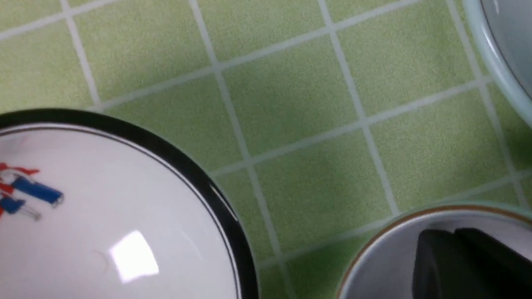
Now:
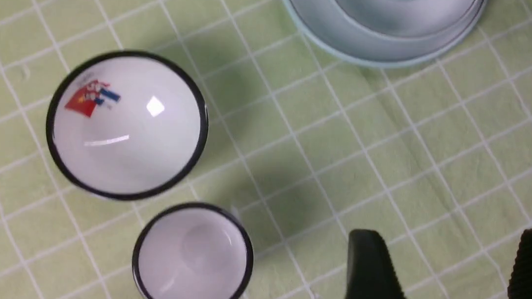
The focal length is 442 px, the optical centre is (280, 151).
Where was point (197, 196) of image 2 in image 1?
out of view
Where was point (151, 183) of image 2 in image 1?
out of view
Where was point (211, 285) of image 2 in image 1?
out of view
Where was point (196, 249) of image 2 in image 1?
out of view
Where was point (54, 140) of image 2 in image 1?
out of view
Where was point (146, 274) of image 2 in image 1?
out of view
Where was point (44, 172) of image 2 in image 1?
out of view
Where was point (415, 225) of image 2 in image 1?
out of view
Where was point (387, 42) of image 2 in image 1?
out of view
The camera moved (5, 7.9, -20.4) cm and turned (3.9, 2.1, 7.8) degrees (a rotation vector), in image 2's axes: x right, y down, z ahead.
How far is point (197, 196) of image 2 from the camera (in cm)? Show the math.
In image 1: out of view, so can't triangulate
Depth by eye ≈ 36.2 cm
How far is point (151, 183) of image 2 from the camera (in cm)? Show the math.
In image 1: out of view, so can't triangulate
Depth by eye ≈ 32.4 cm
